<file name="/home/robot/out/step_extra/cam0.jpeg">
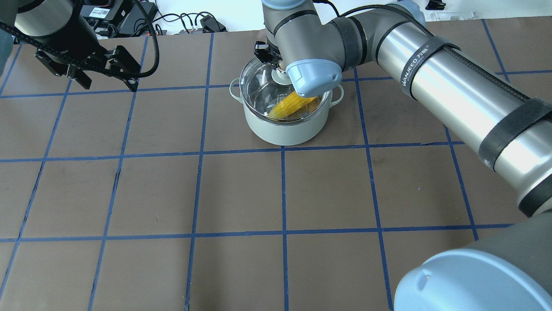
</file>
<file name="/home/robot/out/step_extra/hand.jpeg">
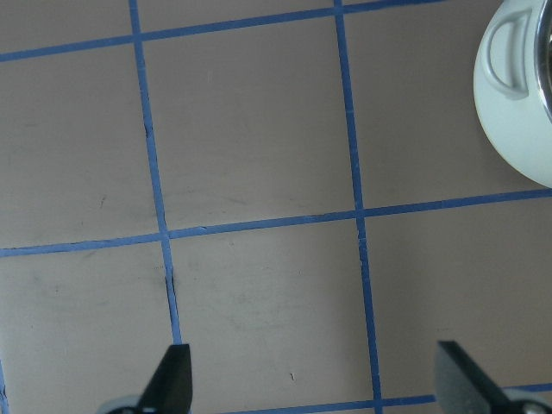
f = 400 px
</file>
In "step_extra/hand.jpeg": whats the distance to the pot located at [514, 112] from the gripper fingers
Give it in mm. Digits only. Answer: 330
